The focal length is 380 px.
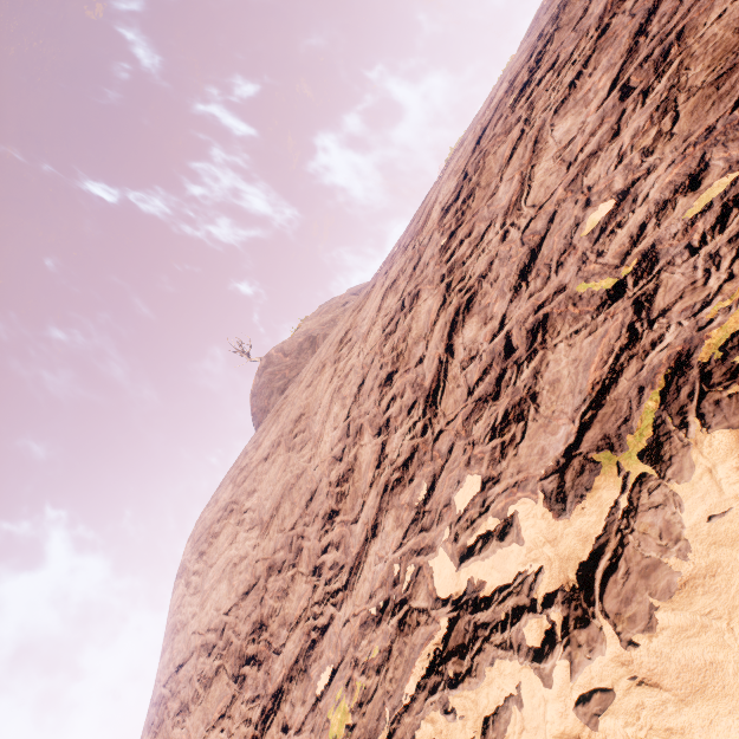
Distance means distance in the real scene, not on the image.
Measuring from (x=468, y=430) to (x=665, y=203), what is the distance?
2792mm

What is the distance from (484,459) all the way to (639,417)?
5.79 ft

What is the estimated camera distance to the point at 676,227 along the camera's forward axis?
2.75 m

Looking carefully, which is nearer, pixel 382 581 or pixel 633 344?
pixel 633 344

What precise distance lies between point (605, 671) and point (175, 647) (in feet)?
43.1

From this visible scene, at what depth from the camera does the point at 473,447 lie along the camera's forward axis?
4.23m

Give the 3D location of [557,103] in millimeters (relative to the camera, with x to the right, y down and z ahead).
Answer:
(2775, -3920, 5528)

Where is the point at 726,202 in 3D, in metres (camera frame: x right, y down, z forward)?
(2.34, -1.09, 2.45)

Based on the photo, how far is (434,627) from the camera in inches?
132

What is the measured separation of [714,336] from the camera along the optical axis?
7.04ft

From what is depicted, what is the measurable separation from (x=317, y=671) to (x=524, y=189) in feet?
25.0

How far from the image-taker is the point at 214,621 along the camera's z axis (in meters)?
9.96

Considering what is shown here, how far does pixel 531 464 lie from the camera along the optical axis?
3.17 m

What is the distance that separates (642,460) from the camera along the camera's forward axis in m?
2.15

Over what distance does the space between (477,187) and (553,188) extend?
267 centimetres

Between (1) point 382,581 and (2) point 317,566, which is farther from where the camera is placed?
(2) point 317,566

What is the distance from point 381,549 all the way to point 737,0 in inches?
266

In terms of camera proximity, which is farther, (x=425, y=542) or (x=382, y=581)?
(x=382, y=581)

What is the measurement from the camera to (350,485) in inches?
295

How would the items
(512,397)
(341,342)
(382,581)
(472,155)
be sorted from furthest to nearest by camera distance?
(341,342) > (472,155) > (382,581) > (512,397)

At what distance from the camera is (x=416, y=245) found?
915cm

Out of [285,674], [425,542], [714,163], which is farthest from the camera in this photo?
[285,674]

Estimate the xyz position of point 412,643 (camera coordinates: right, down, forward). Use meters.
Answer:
(0.41, 2.59, 3.59)
